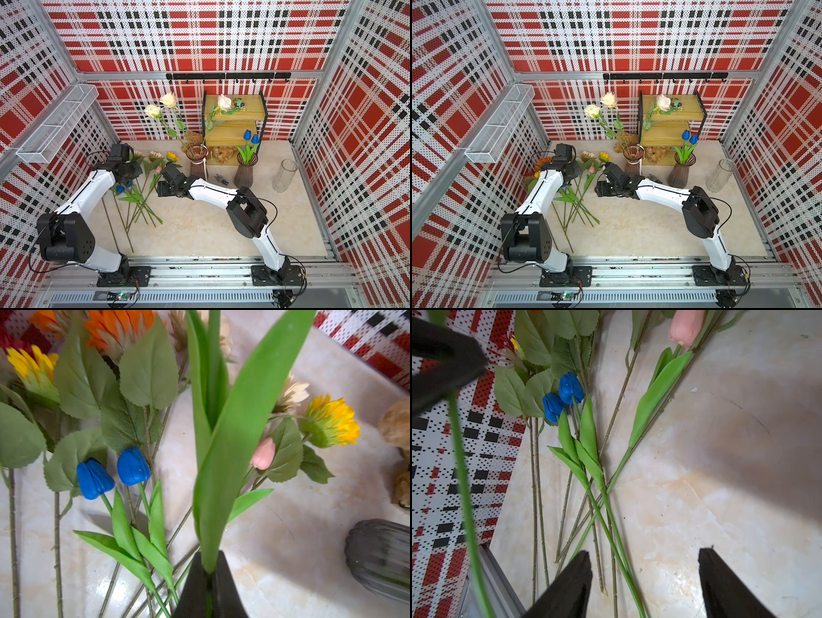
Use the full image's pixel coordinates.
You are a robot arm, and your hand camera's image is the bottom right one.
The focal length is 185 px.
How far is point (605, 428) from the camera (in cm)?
26.9
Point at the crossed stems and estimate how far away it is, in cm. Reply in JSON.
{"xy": [606, 502], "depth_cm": 23.3}
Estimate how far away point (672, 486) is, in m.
0.207
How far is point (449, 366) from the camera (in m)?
0.099
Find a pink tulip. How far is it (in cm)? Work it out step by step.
Pixel: (687, 320)
Endpoints: (675, 313), (702, 326)
Apparent span = sqrt((702 - 675)^2 + (326 - 313)^2) = 30 px
Real span: about 3.1 cm
Depth = focal length * real span / apparent span = 185 * 3.1 / 30 = 19.1 cm
